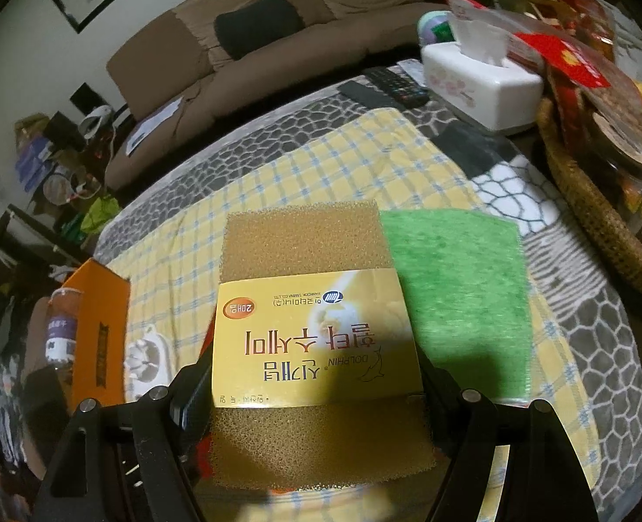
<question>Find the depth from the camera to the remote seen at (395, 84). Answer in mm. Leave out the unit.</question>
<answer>387</answer>
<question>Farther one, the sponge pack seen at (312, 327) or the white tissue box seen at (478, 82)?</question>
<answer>white tissue box</answer>
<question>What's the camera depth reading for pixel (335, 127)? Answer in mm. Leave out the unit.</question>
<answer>396</answer>
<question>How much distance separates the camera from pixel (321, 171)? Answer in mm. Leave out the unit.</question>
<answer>347</answer>
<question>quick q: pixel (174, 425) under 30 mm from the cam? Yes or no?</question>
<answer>no</answer>
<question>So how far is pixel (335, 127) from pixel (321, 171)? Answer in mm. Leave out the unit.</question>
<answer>110</answer>
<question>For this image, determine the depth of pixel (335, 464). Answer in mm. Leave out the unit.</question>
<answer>70</answer>
